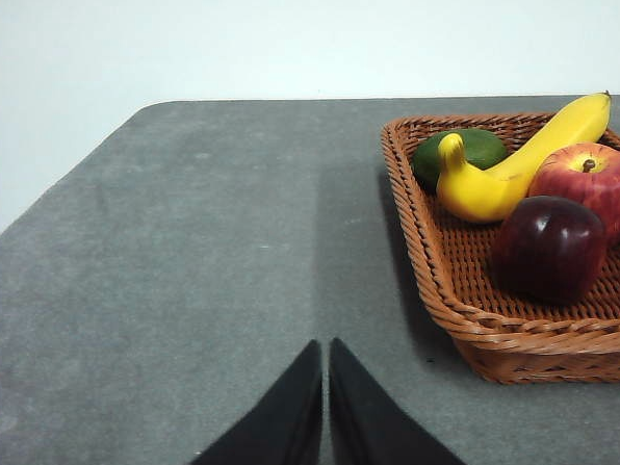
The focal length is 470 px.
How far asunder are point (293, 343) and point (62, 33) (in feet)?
2.012

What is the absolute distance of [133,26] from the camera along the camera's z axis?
66.7 cm

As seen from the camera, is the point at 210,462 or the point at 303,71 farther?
the point at 303,71

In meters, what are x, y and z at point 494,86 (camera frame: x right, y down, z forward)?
(0.274, -0.217, 0.700)

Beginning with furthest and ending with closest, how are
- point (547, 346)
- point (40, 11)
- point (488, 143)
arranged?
point (40, 11), point (488, 143), point (547, 346)

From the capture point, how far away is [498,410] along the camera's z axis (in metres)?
0.241

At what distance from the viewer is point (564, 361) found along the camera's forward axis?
0.733 feet

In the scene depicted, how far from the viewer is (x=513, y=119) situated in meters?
0.431

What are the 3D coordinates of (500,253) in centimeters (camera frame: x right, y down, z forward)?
(11.8, 1.3, 28.8)

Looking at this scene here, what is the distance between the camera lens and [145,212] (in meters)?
0.432

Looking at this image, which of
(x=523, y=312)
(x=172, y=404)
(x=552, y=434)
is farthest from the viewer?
(x=523, y=312)

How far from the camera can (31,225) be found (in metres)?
0.421

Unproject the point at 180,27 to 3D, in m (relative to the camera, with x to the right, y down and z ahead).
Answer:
(-0.178, -0.283, 0.667)

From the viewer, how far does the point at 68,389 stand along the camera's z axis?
265mm

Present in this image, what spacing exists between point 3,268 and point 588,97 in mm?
484

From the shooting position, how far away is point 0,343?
29.8 centimetres

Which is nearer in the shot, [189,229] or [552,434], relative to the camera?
[552,434]

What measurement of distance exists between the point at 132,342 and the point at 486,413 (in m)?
0.208

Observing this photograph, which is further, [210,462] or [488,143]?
[488,143]

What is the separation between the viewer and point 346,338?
289mm

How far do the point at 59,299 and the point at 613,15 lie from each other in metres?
0.751

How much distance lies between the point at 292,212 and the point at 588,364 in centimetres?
26.2

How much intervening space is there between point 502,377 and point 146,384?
0.632ft
